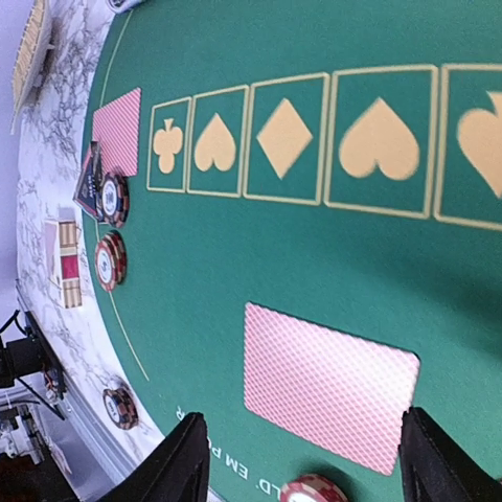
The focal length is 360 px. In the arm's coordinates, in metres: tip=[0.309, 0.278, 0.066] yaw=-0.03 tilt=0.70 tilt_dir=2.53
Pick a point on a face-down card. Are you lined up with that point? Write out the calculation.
Face-down card: pixel (328, 397)
Where the gripper would land, going straight down: (381, 367)
Offset right in the picture ~ -0.025 m
Offset up in the picture ~ -0.022 m
Picture right, in the arm's axes = (cos(yaw), sin(yaw)) = (cos(-0.03), sin(-0.03)) = (1.000, -0.030)
Picture up, in the arm's axes = (-sin(yaw), cos(yaw)) = (0.030, 1.000)
Move = offset right * picture right + offset up * picture up = -0.025 * (1.000, -0.030) + (-0.022) * (0.030, 1.000) = (-0.026, -0.021) m
Target = tip + move = (0.309, 0.278) + (-0.026, -0.021) = (0.283, 0.257) m
Distance to move = sqrt((-0.026)**2 + (-0.021)**2) = 0.033 m
Lined up (within 0.02 m)? 0.033 >= 0.02, so no
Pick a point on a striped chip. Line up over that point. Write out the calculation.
Striped chip: pixel (313, 489)
Where the gripper would land, going straight down: (381, 367)
Offset right in the picture ~ -0.025 m
Offset up in the picture ~ -0.070 m
Picture right, in the arm's axes = (cos(yaw), sin(yaw)) = (cos(-0.03), sin(-0.03)) = (1.000, -0.030)
Picture up, in the arm's axes = (-sin(yaw), cos(yaw)) = (0.030, 1.000)
Move = offset right * picture right + offset up * picture up = -0.025 * (1.000, -0.030) + (-0.070) * (0.030, 1.000) = (-0.027, -0.069) m
Target = tip + move = (0.309, 0.278) + (-0.027, -0.069) = (0.282, 0.209) m
Distance to move = sqrt((-0.027)**2 + (-0.069)**2) = 0.074 m
Lined up before the move (within 0.02 m)? 0.074 >= 0.02, so no
